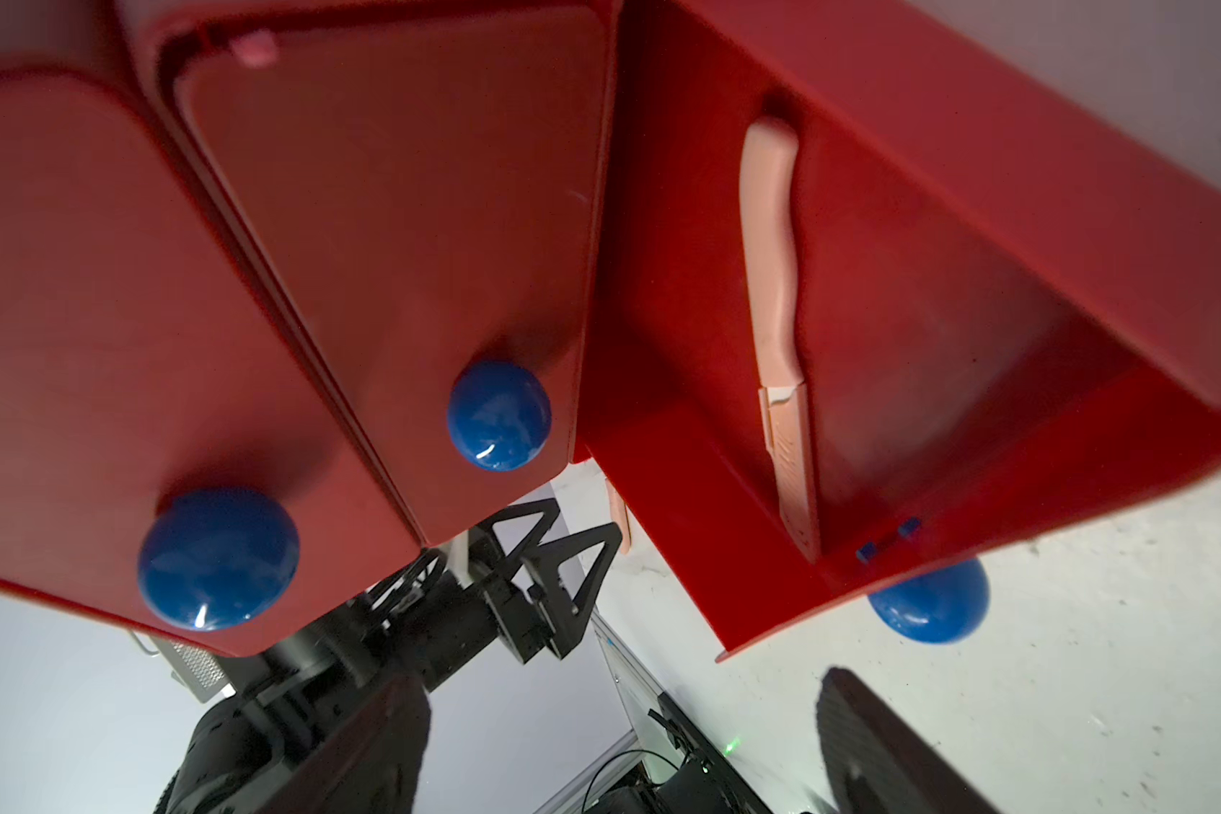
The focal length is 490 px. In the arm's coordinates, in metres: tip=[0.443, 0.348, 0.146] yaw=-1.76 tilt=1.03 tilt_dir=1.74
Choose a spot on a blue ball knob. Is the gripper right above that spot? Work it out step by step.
Blue ball knob: at (932, 608)
Spot straight below the gripper: (976, 435)
Offset right in the picture: about 0.022 m (measured parallel to the ground, though from here the point appears left of the landing spot)
Offset up in the picture: about -0.020 m
Picture right, in the arm's axes = (cos(yaw), sin(yaw)) = (cos(-1.76), sin(-1.76)) = (-0.188, -0.982)
Picture up, in the arm's axes = (-sin(yaw), cos(yaw)) = (0.982, -0.188)
Move = offset right * picture right + offset up * picture up = 0.022 * (-0.188, -0.982) + (-0.020) * (0.982, -0.188) = (-0.024, -0.018) m
Target = tip + move = (0.443, 0.348) + (-0.024, -0.018) = (0.419, 0.330) m
Length of the move = sqrt((-0.024)^2 + (-0.018)^2) = 0.030 m
Lined up (within 0.02 m)? 0.030 >= 0.02, so no
